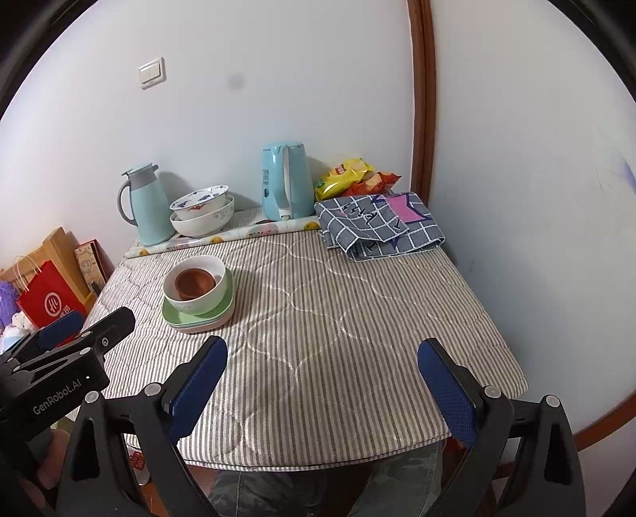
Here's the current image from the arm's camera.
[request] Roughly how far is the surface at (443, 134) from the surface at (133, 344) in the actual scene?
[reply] 924 mm
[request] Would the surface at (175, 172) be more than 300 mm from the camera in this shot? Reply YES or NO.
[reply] YES
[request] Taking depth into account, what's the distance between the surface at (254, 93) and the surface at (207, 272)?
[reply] 520 mm
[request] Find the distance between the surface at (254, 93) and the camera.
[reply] 535 mm
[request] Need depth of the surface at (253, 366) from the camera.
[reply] 332 mm
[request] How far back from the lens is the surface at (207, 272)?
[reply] 406 mm
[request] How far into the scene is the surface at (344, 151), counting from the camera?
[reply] 684 mm
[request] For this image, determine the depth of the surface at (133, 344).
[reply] 352 mm
